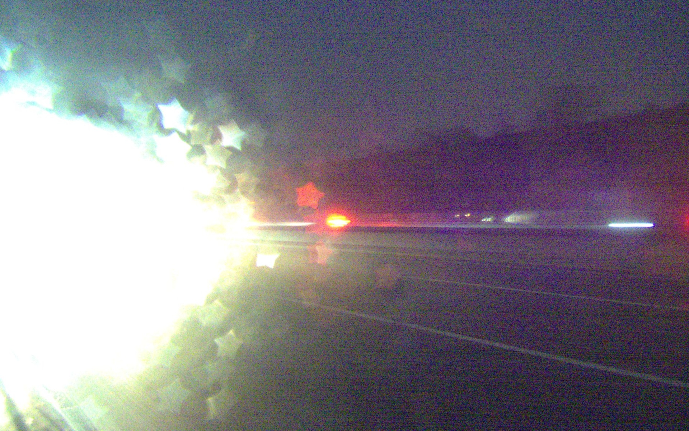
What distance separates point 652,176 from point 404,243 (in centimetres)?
2930

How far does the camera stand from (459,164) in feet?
146

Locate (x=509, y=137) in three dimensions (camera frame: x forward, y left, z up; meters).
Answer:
(45.26, -21.55, 9.46)

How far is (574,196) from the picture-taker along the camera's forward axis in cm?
3380

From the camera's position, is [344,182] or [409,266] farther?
[344,182]

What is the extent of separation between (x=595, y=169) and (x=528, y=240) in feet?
99.1

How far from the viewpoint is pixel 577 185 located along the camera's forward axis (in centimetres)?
3384

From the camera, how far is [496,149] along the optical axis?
4634 centimetres

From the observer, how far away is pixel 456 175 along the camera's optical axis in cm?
4282

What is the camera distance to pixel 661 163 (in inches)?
1250

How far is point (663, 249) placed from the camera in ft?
32.4

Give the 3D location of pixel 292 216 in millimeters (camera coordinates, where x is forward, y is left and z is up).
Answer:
(61304, 8006, -434)

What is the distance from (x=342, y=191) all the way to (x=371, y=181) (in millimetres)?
5677

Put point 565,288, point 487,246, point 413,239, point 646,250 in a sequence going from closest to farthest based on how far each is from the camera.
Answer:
point 565,288, point 646,250, point 487,246, point 413,239

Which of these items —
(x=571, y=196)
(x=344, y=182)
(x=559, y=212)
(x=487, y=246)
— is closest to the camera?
(x=487, y=246)

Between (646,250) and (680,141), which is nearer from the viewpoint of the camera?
(646,250)

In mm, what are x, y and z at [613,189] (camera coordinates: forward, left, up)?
(31698, -24330, 2131)

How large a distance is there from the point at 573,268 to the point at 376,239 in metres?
7.70

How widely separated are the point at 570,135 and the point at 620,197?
882cm

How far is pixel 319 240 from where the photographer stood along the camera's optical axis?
1887 centimetres

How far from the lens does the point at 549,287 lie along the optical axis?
790 centimetres

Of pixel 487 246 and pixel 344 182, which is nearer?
pixel 487 246

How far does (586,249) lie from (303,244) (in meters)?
12.9
